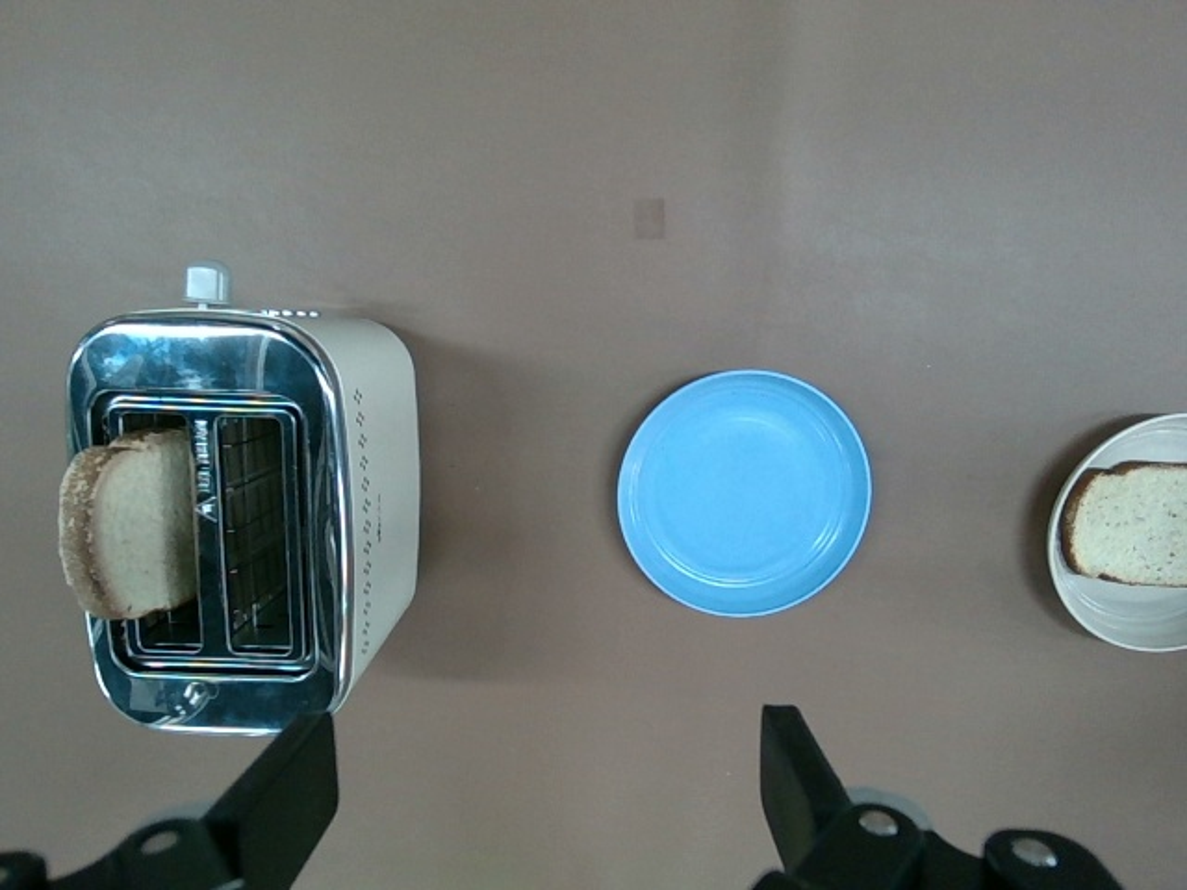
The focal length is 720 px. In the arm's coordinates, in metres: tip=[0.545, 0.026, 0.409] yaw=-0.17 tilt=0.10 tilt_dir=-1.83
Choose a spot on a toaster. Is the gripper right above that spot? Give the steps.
Toaster: pixel (240, 518)
Going straight down, the gripper lands at: (591, 431)
Gap right in the image ≈ -0.201 m
Gap up in the image ≈ -0.021 m
Image right, in the arm's axes = (cos(yaw), sin(yaw)) = (cos(-0.17), sin(-0.17)) = (0.986, -0.169)
Image up, in the arm's axes = (-sin(yaw), cos(yaw)) = (0.169, 0.986)
Move = gap right · image right + gap up · image up = -0.201 · (0.986, -0.169) + (-0.021) · (0.169, 0.986) = (-0.202, 0.013) m
Goal = tip + move = (0.545, 0.026) + (-0.202, 0.013) = (0.343, 0.039) m
Distance to move = √((-0.202)² + 0.013²) = 0.202 m
Lined up (within 0.02 m)? 0.202 ≥ 0.02, so no
